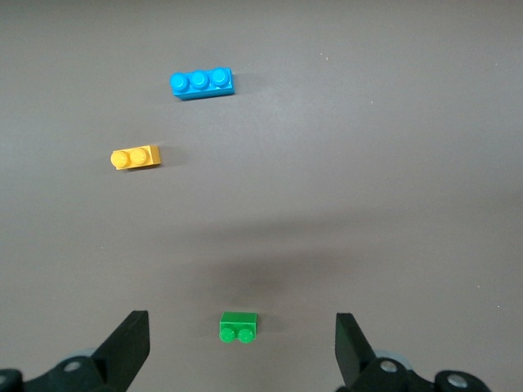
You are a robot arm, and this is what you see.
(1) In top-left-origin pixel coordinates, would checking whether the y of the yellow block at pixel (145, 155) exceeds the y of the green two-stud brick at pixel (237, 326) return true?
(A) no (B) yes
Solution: A
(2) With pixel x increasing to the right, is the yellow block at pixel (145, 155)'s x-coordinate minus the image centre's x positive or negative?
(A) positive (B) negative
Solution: B
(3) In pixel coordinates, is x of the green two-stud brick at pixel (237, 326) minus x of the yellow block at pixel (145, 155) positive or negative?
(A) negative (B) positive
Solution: B
